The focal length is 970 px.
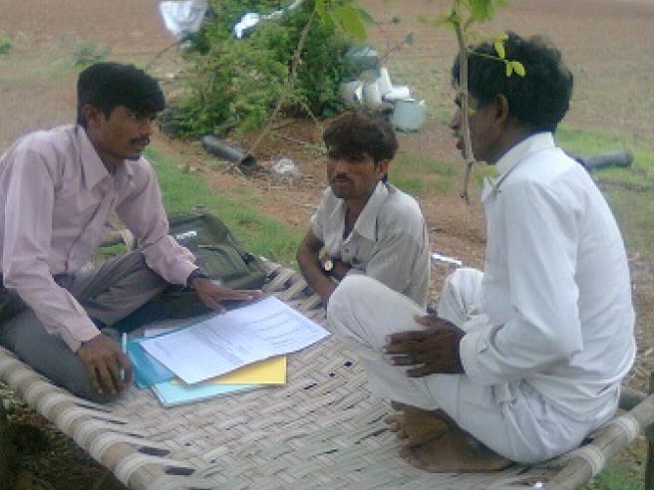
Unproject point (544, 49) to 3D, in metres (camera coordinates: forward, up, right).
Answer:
(2.27, 0.46, 0.51)

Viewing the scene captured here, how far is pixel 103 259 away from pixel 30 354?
5.35 feet

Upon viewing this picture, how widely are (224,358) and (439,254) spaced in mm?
2118

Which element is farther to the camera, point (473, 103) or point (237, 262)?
point (237, 262)

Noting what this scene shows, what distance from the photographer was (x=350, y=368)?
10.8 feet

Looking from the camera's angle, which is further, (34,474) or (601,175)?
(601,175)

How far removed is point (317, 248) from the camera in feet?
12.1

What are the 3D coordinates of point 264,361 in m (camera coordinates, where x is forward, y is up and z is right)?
(3.29, -0.39, -0.21)

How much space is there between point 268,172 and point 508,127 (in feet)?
14.4

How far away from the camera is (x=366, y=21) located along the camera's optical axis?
2113 mm

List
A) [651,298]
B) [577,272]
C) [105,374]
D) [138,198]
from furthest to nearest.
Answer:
[651,298]
[138,198]
[105,374]
[577,272]

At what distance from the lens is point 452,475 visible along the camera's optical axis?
8.43ft

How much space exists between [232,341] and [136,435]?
66 cm

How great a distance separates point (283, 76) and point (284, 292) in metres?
3.62

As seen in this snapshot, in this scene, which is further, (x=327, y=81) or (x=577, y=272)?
(x=327, y=81)

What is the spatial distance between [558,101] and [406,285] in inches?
46.8

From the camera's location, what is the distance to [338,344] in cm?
345

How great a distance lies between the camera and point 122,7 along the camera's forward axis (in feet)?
40.5

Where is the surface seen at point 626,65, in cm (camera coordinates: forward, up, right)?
(1015, 188, 313)

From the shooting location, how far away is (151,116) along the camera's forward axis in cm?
304

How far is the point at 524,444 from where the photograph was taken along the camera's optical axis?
2.37 m

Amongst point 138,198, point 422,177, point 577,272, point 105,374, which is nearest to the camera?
point 577,272

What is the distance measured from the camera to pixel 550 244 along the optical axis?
6.82ft
